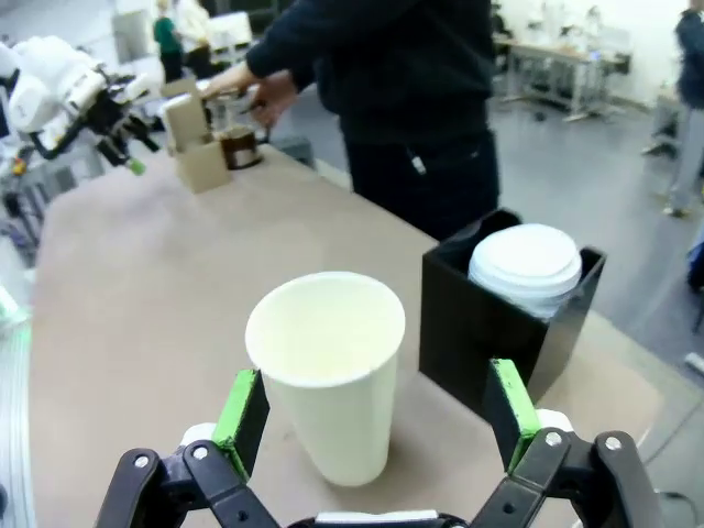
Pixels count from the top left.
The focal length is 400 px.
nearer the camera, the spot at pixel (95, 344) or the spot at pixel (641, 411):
spot at pixel (641, 411)
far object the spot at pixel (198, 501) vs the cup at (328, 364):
cup at (328, 364)
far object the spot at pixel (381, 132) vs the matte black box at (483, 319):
spot at pixel (381, 132)
